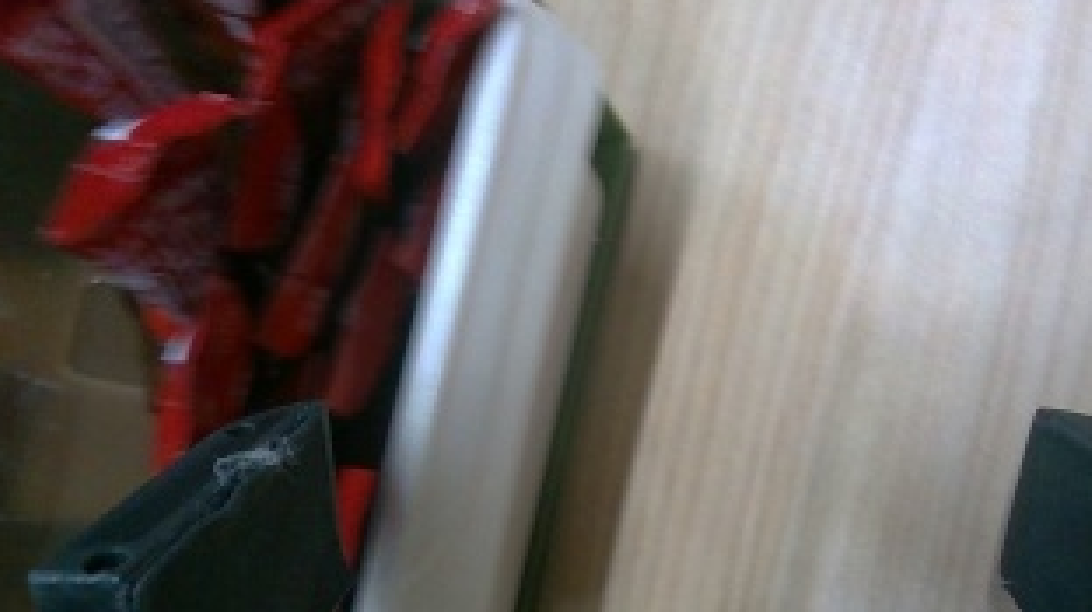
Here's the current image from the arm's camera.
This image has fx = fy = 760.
Let me know the depth of the red snack packet at [141, 204].
A) 5 cm B) 9 cm
Answer: B) 9 cm
